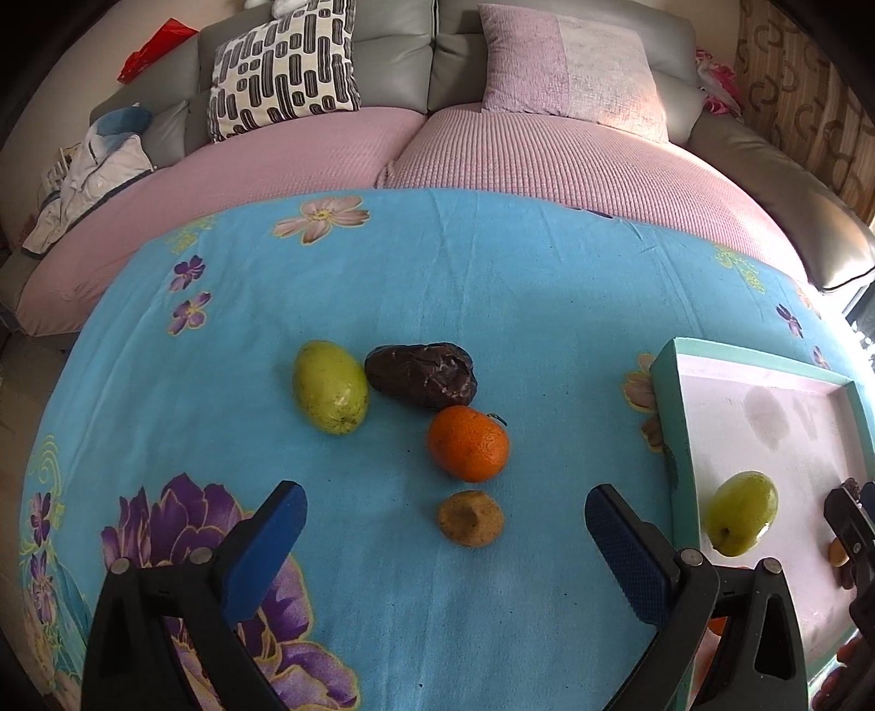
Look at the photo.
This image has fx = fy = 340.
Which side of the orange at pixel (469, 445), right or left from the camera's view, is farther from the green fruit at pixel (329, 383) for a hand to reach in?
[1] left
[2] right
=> [2] right
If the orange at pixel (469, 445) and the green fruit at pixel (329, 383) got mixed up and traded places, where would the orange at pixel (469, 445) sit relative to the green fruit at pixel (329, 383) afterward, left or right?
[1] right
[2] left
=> [2] left
